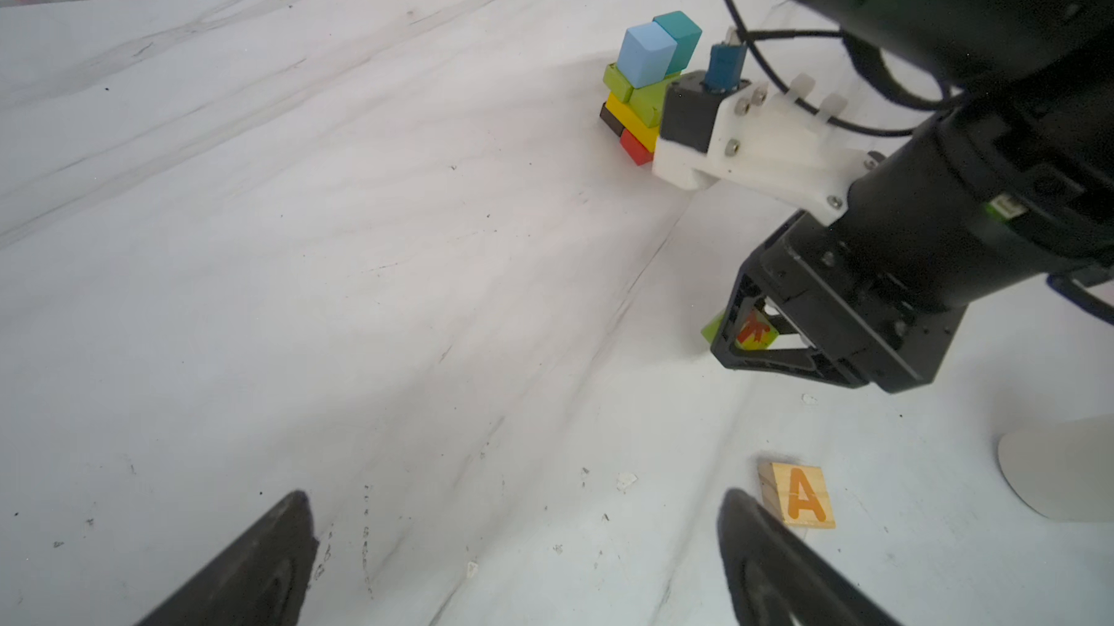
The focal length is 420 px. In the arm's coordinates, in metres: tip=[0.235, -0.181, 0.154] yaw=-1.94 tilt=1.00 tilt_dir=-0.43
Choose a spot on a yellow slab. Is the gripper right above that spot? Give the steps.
Yellow slab: pixel (640, 132)
Spot straight below the gripper: (486, 533)
Gap right in the image: about 0.120 m
Gap up in the image: about 0.269 m
Image right, in the arm's axes = (cos(yaw), sin(yaw)) = (cos(-1.94), sin(-1.94)) = (-0.361, -0.933)
Image up, in the arm's axes = (-sin(yaw), cos(yaw)) = (0.933, -0.361)
Move = gap right * image right + gap up * image up = 0.120 * (-0.361, -0.933) + 0.269 * (0.933, -0.361) = (0.208, -0.209) m
New position = tip + move = (0.235, -0.181) + (0.208, -0.209) = (0.443, -0.390) m
Distance to move = sqrt(0.208^2 + (-0.209)^2) = 0.295 m
Lined up (within 0.02 m)? 0.295 >= 0.02, so no
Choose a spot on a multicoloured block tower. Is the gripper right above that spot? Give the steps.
Multicoloured block tower: pixel (660, 42)
Spot straight below the gripper: (486, 533)
Gap right in the image: about 0.121 m
Gap up in the image: about 0.300 m
Image right, in the arm's axes = (cos(yaw), sin(yaw)) = (cos(-1.94), sin(-1.94)) = (-0.361, -0.933)
Image up, in the arm's axes = (-sin(yaw), cos(yaw)) = (0.933, -0.361)
Move = gap right * image right + gap up * image up = 0.121 * (-0.361, -0.933) + 0.300 * (0.933, -0.361) = (0.236, -0.221) m
New position = tip + move = (0.235, -0.181) + (0.236, -0.221) = (0.471, -0.402) m
Distance to move = sqrt(0.236^2 + (-0.221)^2) = 0.323 m
Lined up (within 0.02 m)? 0.323 >= 0.02, so no
